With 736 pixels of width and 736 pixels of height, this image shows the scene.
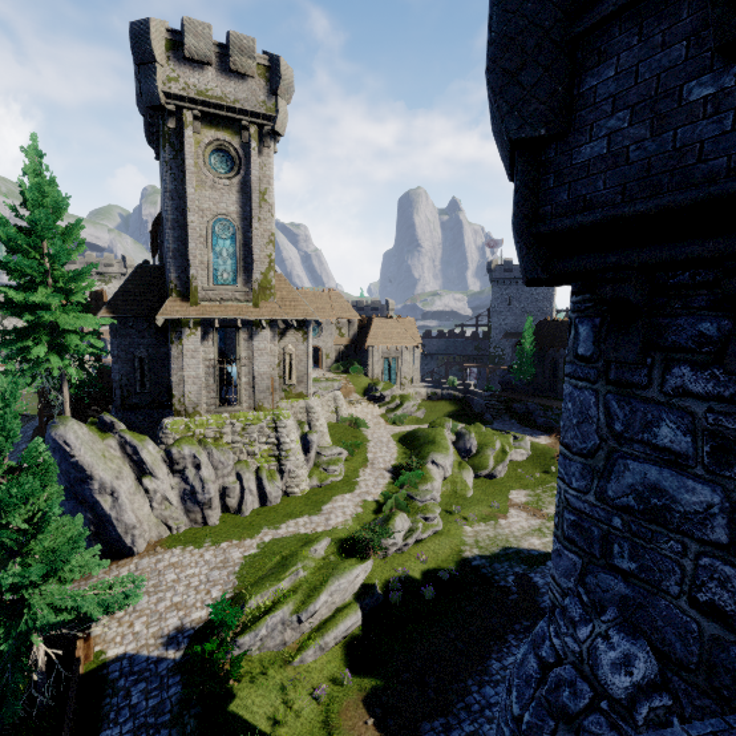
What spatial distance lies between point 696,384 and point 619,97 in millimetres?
2519

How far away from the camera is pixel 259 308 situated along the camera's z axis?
25.5 meters

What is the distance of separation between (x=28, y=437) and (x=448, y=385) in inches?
1738

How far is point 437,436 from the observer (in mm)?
33395

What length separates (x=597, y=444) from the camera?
4.40 meters

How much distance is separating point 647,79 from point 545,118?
0.88 meters

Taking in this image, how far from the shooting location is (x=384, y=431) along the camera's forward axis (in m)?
38.7

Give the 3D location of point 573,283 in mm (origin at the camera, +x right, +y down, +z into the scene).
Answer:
(2292, -938, 4706)

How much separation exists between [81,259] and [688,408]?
84258 millimetres

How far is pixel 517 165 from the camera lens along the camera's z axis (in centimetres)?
440

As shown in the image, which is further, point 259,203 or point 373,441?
point 373,441

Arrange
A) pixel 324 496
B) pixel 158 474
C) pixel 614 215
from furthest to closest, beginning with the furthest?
1. pixel 324 496
2. pixel 158 474
3. pixel 614 215

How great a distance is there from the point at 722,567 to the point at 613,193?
327cm

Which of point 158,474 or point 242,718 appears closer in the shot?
point 242,718

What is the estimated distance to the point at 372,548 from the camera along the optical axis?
20.9 metres

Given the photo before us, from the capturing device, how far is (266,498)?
2448cm

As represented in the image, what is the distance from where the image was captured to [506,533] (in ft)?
85.0

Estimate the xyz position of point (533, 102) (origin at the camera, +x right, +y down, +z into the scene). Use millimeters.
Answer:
(1591, -2544, 4078)

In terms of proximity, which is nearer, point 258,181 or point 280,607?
point 280,607

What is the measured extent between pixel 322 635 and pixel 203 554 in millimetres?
7210

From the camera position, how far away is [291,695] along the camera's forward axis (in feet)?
47.6

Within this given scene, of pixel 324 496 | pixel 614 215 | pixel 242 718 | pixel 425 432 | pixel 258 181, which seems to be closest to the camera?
pixel 614 215

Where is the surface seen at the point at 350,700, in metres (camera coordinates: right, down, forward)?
(-0.63, 11.76, 14.91)
